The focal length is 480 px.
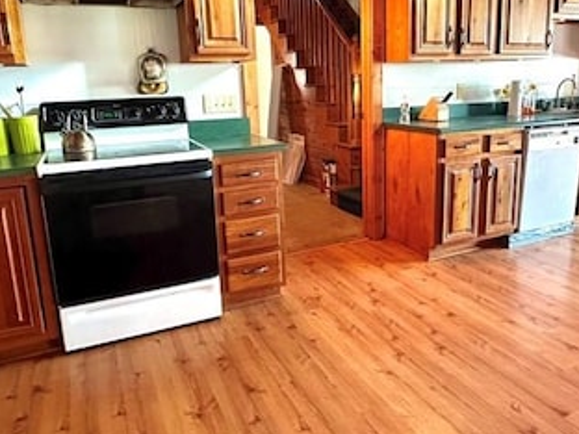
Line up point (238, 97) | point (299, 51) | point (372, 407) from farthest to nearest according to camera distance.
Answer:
point (299, 51), point (238, 97), point (372, 407)

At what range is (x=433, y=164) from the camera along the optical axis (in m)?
3.15

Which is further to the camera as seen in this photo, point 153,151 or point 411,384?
point 153,151

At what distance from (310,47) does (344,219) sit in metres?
2.07

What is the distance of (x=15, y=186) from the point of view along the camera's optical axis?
7.10 ft

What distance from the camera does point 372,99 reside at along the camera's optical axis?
11.5ft

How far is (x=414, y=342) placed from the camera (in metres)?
2.41

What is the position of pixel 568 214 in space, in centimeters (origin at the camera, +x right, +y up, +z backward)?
(216, 4, -365)

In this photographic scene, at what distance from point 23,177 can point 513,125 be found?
299cm

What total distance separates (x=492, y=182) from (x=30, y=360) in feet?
9.63

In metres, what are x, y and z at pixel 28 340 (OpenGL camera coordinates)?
(-1.21, -0.56, -2.38)

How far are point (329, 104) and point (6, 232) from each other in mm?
3460

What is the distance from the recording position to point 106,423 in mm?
1971

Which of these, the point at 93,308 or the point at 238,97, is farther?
the point at 238,97

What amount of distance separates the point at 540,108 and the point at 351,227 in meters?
1.98

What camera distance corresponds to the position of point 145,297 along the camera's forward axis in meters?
2.51

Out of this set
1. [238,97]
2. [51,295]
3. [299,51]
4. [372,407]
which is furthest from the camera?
[299,51]

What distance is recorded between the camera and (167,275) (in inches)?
99.1

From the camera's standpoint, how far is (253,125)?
3124 millimetres

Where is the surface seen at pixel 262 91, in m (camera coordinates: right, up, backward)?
(-0.32, 1.59, -5.97)

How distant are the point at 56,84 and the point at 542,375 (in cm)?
282

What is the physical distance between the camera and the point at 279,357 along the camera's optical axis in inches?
92.7
